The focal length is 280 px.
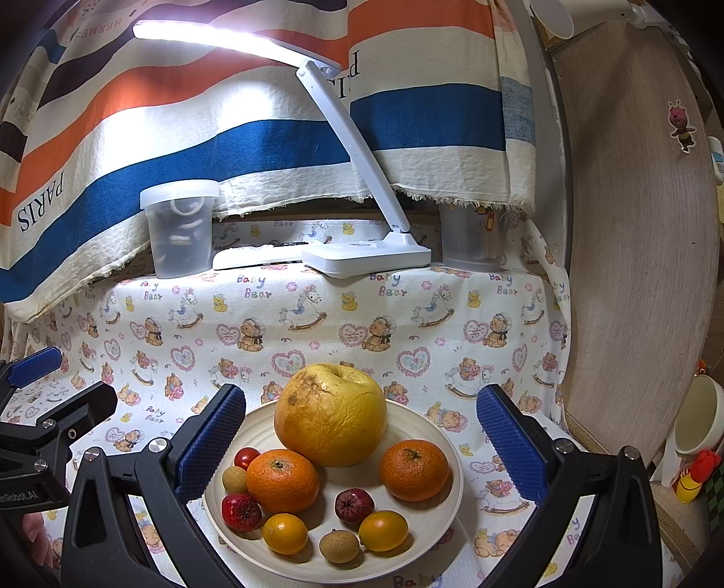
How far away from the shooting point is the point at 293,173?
309 mm

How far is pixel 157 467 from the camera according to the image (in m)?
0.05

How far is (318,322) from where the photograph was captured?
27.1 cm

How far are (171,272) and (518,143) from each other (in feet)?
1.22

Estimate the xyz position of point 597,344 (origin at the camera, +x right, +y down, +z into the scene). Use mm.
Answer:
(257, 43, 221)

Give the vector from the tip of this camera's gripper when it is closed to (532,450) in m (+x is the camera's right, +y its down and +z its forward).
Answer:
(0.046, 0.004, -0.071)

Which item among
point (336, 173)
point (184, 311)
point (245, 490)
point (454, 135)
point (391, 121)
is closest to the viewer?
point (245, 490)

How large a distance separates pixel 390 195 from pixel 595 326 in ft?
0.89

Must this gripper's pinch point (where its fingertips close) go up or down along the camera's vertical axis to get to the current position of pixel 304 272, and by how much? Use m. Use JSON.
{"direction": "up", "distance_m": 0.069}

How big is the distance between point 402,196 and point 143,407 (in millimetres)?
425

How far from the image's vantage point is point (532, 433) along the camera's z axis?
65mm

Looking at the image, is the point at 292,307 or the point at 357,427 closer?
the point at 357,427

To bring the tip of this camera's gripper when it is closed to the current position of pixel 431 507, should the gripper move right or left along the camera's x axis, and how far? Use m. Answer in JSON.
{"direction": "right", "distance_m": 0.048}

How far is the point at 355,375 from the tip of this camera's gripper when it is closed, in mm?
98

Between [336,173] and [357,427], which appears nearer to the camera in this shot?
[357,427]

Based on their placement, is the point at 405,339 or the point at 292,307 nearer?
the point at 292,307

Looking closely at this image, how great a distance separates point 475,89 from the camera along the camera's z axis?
179 mm

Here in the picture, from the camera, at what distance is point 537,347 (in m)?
0.29

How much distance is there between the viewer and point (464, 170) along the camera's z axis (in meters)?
0.21

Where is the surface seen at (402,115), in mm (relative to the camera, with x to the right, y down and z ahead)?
(39, -182, 219)

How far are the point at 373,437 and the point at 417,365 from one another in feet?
0.39

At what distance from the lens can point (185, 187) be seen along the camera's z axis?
233mm

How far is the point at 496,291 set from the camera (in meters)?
0.28

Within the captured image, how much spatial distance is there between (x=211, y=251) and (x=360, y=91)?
0.825 ft

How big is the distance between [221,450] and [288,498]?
0.322 ft

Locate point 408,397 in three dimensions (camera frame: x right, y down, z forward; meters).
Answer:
(0.051, 0.101, 0.290)

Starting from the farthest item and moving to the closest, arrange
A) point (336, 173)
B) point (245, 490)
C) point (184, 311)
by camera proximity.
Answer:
point (336, 173), point (184, 311), point (245, 490)
